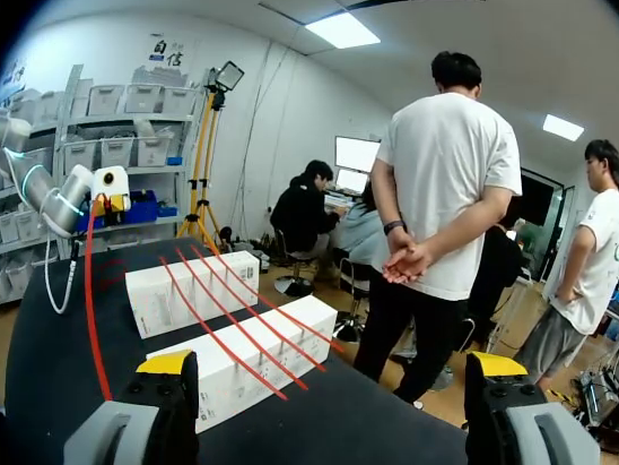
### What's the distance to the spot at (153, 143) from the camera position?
About 1.42 metres.

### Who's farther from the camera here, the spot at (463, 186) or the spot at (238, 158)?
My answer is the spot at (238, 158).

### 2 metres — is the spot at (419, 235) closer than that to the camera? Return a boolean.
True

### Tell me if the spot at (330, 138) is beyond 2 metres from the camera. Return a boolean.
True

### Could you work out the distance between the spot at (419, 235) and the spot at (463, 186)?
~0.20 metres

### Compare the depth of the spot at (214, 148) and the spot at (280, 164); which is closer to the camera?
The spot at (214, 148) is closer.

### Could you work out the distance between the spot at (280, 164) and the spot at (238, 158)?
Looks like 0.62 metres.

